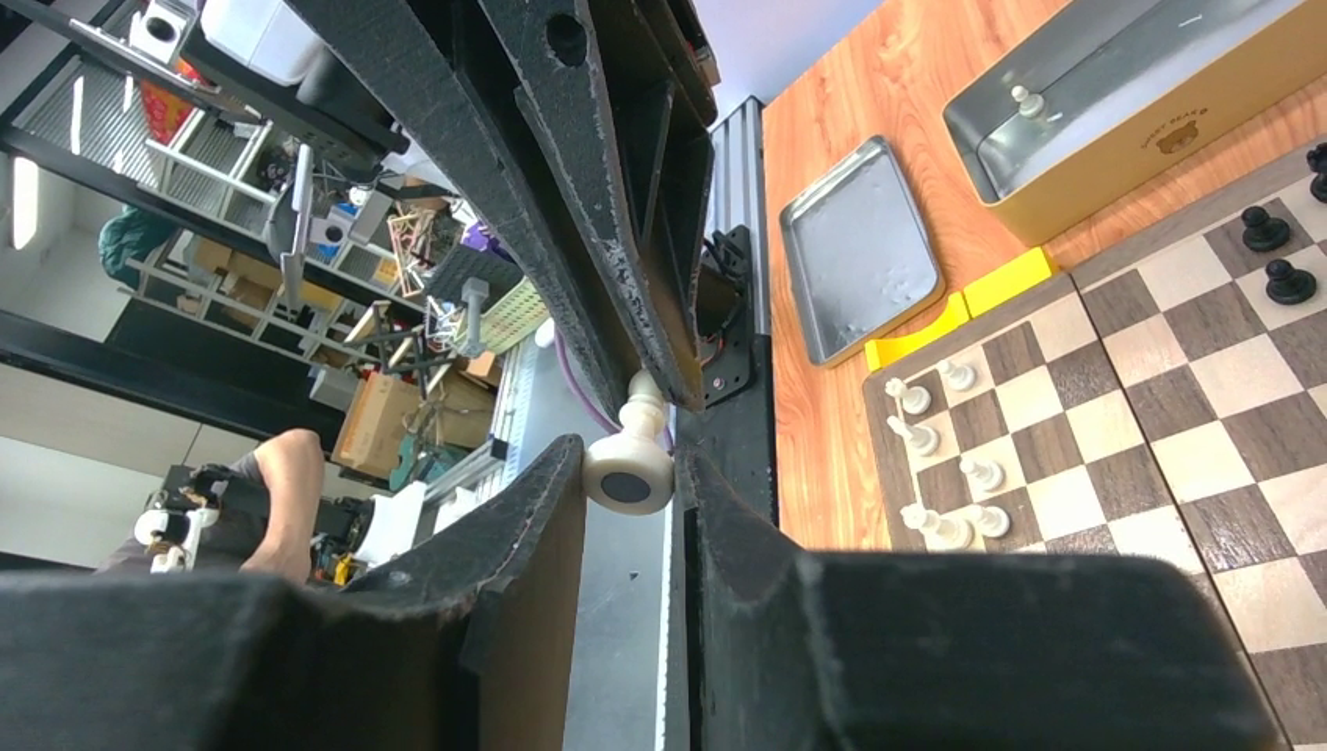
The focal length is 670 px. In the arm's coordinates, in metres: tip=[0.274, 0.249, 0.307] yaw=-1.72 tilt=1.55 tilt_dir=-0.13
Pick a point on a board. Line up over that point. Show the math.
Board: at (1144, 402)
Where the gripper would land: (1106, 663)
Offset right in the picture: about 0.059 m
Offset up in the picture: about 0.105 m
Picture right, in the arm's axes = (cos(yaw), sin(yaw)) = (cos(-1.72), sin(-1.72)) = (-0.149, -0.989)
Picture up, in the arm's axes = (-sin(yaw), cos(yaw)) = (0.989, -0.149)
Move = offset right * picture right + offset up * picture up = 0.059 * (-0.149, -0.989) + 0.105 * (0.989, -0.149) = (0.095, -0.074) m
Goal = tip + move = (0.274, 0.249) + (0.095, -0.074) = (0.369, 0.175) m
Distance to move = sqrt(0.095^2 + (-0.074)^2) = 0.120 m
Lined up before moving (within 0.02 m)? 0.120 >= 0.02, so no
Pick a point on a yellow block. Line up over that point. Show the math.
Yellow block: at (1030, 269)
Where the gripper would land: (1106, 663)
Offset right in the picture: about 0.040 m, after correcting for the viewing angle (in raw pixels, the point is left of the landing spot)
Offset up in the picture: about 0.213 m
Picture right, in the arm's axes = (cos(yaw), sin(yaw)) = (cos(-1.72), sin(-1.72)) = (-0.149, -0.989)
Picture up, in the arm's axes = (-sin(yaw), cos(yaw)) = (0.989, -0.149)
Move = offset right * picture right + offset up * picture up = 0.040 * (-0.149, -0.989) + 0.213 * (0.989, -0.149) = (0.205, -0.071) m
Goal = tip + move = (0.274, 0.249) + (0.205, -0.071) = (0.479, 0.178) m
Distance to move = sqrt(0.205^2 + (-0.071)^2) = 0.217 m
Lined up before moving (within 0.02 m)? 0.217 >= 0.02, so no
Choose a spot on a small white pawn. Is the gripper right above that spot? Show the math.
Small white pawn: at (924, 438)
Where the gripper would land: (1106, 663)
Offset right in the picture: about -0.049 m
Offset up in the picture: about 0.135 m
Picture right, in the arm's axes = (cos(yaw), sin(yaw)) = (cos(-1.72), sin(-1.72)) = (-0.149, -0.989)
Picture up, in the arm's axes = (-sin(yaw), cos(yaw)) = (0.989, -0.149)
Move = offset right * picture right + offset up * picture up = -0.049 * (-0.149, -0.989) + 0.135 * (0.989, -0.149) = (0.141, 0.028) m
Goal = tip + move = (0.274, 0.249) + (0.141, 0.028) = (0.415, 0.277) m
Distance to move = sqrt(0.141^2 + 0.028^2) = 0.144 m
Lined up (within 0.02 m)? 0.144 >= 0.02, so no
